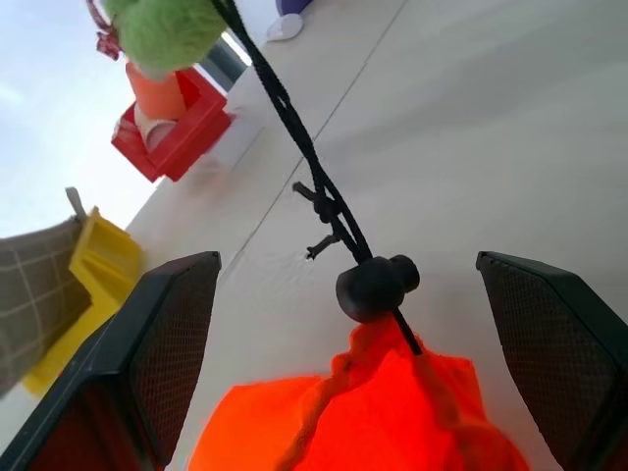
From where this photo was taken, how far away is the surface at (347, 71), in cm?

37.5 cm.

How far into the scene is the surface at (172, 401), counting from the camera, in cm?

6.9 cm.

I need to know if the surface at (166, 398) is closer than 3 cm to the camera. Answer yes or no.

No.

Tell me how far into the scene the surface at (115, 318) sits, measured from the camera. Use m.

0.065 m.

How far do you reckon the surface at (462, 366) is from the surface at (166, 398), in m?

0.079 m.

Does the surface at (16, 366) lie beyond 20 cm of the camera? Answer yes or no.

Yes.

